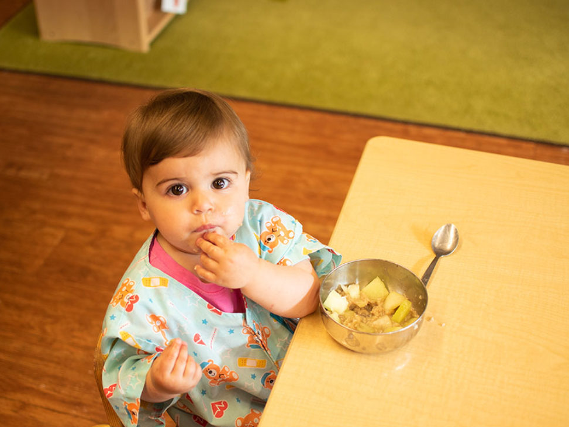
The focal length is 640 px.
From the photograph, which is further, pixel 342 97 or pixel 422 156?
pixel 342 97

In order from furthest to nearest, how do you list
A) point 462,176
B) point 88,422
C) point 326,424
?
1. point 88,422
2. point 462,176
3. point 326,424

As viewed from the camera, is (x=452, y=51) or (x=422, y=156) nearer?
(x=422, y=156)

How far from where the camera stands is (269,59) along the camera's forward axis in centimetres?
285

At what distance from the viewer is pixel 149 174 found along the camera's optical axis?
0.86 meters

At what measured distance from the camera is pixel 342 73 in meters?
2.76

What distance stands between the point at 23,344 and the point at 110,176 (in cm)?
74

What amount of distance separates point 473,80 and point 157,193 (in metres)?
2.17

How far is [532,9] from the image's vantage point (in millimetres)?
3222

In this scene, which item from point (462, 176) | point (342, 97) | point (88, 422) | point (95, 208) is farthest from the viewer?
point (342, 97)

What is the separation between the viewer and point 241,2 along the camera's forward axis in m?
3.26

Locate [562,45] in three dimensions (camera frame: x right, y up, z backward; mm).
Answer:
(1257, 761, -2924)

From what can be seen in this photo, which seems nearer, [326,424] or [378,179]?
[326,424]

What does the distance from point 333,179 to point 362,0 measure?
1.47 metres

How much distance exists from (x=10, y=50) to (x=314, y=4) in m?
1.49

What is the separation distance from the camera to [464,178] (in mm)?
1008

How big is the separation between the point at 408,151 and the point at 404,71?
182 cm

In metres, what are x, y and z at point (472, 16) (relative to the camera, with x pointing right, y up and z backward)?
(0.93, 0.97, -3.18)

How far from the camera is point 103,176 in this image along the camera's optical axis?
7.46ft

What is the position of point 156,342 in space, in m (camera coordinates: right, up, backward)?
(-0.17, -0.17, -0.86)

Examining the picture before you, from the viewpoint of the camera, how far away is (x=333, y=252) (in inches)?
34.8

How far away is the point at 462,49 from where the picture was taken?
2921 mm

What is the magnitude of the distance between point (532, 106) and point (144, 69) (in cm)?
162
